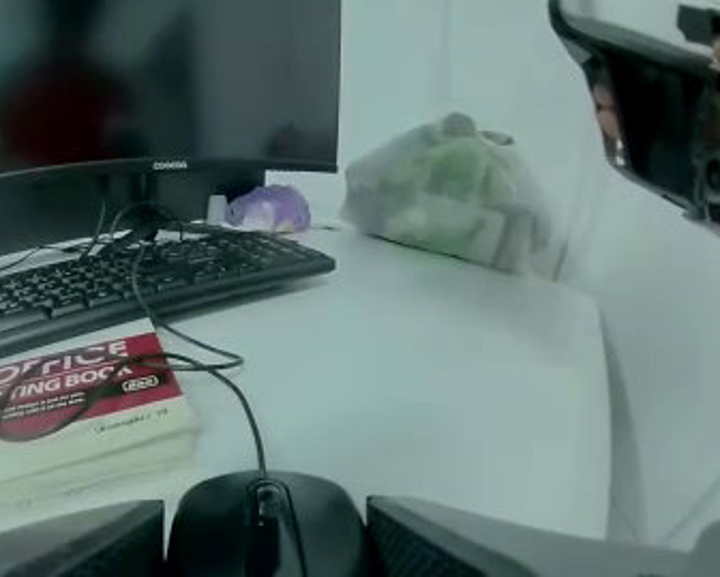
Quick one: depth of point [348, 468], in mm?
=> about 128mm
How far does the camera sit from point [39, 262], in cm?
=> about 27.6cm
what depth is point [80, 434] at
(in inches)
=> about 3.5in
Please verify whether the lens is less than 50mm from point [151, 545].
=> nope
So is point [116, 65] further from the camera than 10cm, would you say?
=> yep
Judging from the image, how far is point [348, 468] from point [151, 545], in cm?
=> about 8.5cm
